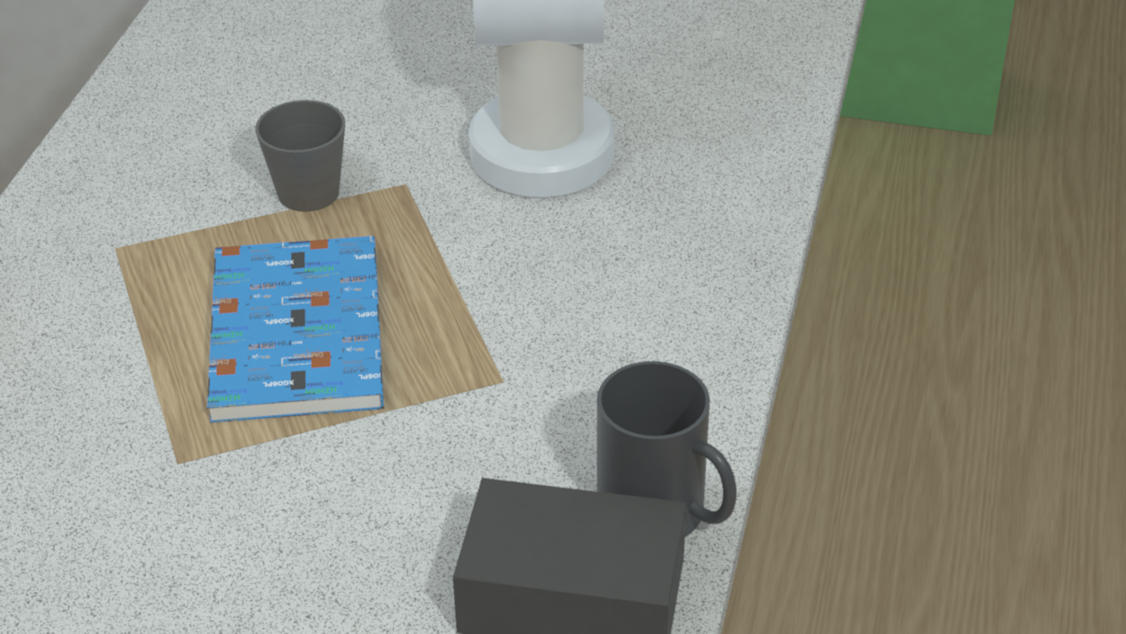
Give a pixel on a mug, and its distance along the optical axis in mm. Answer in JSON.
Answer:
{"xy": [664, 458], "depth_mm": 1355}

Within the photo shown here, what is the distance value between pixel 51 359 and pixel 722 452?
563 millimetres

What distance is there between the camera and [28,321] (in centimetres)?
161.5

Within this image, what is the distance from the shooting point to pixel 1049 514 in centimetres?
270.9

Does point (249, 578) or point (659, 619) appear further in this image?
point (249, 578)

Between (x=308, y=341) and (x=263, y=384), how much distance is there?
2.36 inches

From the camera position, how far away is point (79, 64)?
2.887m

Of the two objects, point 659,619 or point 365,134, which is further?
point 365,134

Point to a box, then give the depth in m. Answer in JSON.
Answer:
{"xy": [568, 561], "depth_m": 1.324}

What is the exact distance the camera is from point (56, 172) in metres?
1.775

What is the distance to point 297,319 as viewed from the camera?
5.205ft

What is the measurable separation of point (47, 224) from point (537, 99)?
45.8cm

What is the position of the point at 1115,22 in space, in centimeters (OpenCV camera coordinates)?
(107.1, -57.0, 368.0)

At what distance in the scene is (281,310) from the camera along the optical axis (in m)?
1.595

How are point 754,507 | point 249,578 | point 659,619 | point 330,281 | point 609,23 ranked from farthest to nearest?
point 754,507 > point 609,23 > point 330,281 > point 249,578 > point 659,619

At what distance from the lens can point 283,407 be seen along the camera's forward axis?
4.983ft

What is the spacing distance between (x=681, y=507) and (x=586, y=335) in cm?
27.0

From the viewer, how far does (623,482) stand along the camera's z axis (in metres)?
1.380

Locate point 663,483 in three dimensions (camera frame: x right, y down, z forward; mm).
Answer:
(73, 120, 1372)
